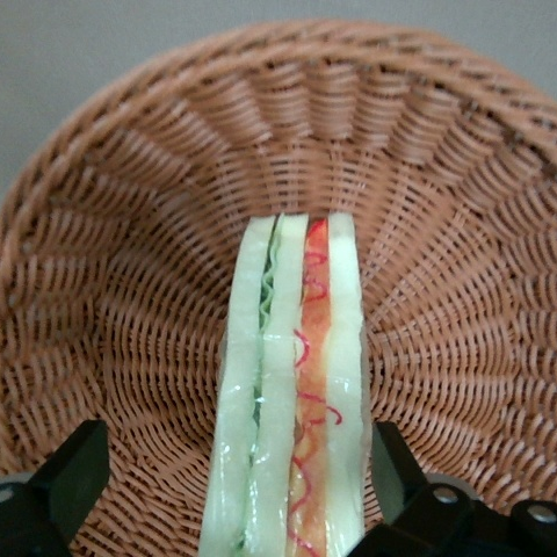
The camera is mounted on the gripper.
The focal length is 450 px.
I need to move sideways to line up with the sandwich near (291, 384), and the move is 1.7 centimeters to the right.
